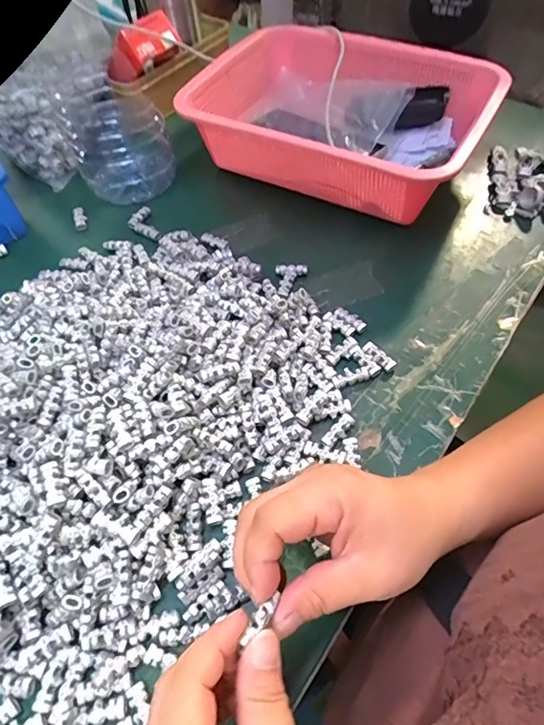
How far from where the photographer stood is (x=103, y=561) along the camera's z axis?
0.917 feet

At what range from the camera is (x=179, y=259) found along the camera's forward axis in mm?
451

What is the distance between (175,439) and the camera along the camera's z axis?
30.7cm

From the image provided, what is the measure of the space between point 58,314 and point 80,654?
0.255 m

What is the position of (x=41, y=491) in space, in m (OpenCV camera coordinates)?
(-0.145, 0.081, 0.293)

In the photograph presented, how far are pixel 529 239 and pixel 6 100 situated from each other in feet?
1.822

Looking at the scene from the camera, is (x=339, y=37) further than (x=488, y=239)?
Yes

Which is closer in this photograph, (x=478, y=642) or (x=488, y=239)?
(x=478, y=642)

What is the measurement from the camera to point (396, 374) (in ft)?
1.245

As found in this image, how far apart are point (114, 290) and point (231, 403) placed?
0.538 feet

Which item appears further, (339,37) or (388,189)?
(339,37)

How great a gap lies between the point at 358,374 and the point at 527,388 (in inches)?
41.38

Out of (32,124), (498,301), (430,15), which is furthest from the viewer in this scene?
(430,15)

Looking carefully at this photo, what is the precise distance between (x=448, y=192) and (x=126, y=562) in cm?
46.6

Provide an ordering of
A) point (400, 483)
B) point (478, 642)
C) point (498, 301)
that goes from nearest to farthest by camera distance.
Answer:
1. point (478, 642)
2. point (400, 483)
3. point (498, 301)

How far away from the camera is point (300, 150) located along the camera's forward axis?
1.420 ft

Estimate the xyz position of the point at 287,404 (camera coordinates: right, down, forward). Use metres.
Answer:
(0.012, 0.032, 0.354)

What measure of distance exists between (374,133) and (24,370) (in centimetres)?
40.6

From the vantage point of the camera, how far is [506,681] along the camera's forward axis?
176 mm

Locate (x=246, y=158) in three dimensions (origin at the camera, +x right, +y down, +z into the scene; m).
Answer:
(-0.027, -0.214, 0.489)

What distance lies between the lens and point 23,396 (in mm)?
341

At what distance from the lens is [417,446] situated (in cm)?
34.3

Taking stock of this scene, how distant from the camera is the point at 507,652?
18.4cm
